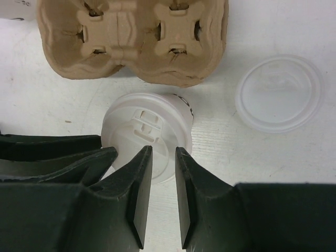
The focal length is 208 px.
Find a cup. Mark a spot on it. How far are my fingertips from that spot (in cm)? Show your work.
Where the fingertips would meet: at (162, 151), depth ~ 14.9 cm
Cup: at (142, 126), depth ~ 17.6 cm
Ahead = object depth - fingertip depth = 17.6 - 14.9 = 2.7 cm
Right of the fingertips ~ -1.8 cm
Down from the fingertips ~ -1.8 cm
Total distance = sqrt(ahead**2 + right**2 + down**2) = sqrt(2.7**2 + (-1.8)**2 + (-1.8)**2) = 3.7 cm
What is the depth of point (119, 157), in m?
0.195
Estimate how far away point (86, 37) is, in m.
0.269
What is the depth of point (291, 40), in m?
0.235
